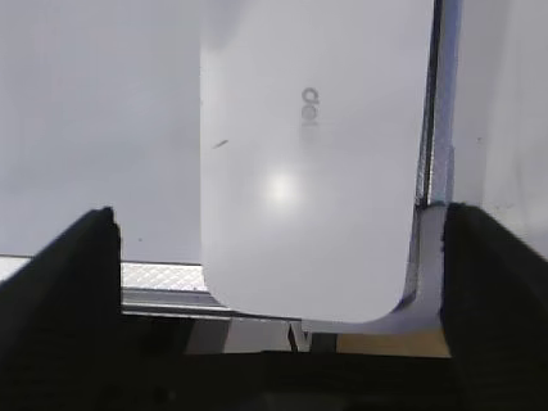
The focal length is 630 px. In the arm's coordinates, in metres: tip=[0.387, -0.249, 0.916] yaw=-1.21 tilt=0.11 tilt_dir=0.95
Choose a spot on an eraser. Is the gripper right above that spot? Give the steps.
Eraser: pixel (313, 87)
Where the gripper would land: (287, 142)
Error right in the image: about 0.007 m
Error up in the image: about 0.016 m
Image right, in the arm's axes = (cos(yaw), sin(yaw)) = (cos(-1.21), sin(-1.21)) = (0.353, -0.936)
Image up, in the arm's axes = (-sin(yaw), cos(yaw)) = (0.936, 0.353)
Move = error right * image right + error up * image up = 0.007 * (0.353, -0.936) + 0.016 * (0.936, 0.353) = (0.017, -0.001) m
New position = tip + move = (0.387, -0.249) + (0.017, -0.001) = (0.404, -0.250) m
Length of the move = sqrt(0.017^2 + (-0.001)^2) = 0.017 m
Lined up (within 0.02 m)? 0.017 < 0.02, so yes
